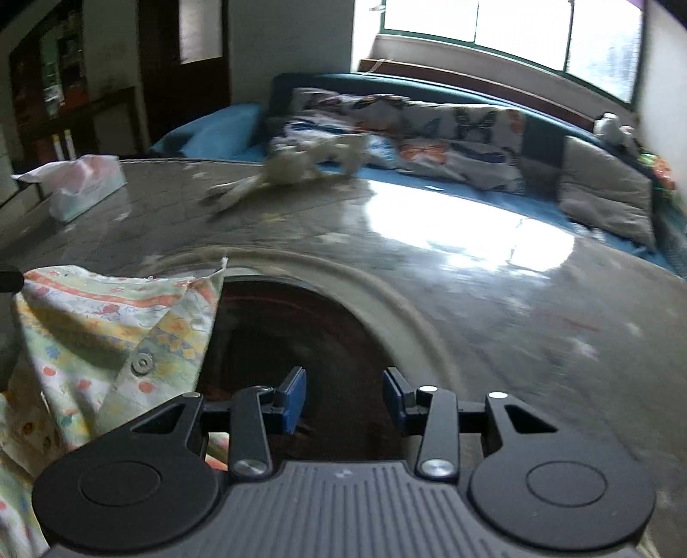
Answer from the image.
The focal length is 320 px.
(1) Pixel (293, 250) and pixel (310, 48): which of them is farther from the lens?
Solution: pixel (310, 48)
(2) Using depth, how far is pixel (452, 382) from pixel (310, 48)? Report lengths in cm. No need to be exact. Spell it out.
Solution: one hundred eighty-four centimetres
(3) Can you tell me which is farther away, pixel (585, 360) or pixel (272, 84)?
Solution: pixel (272, 84)
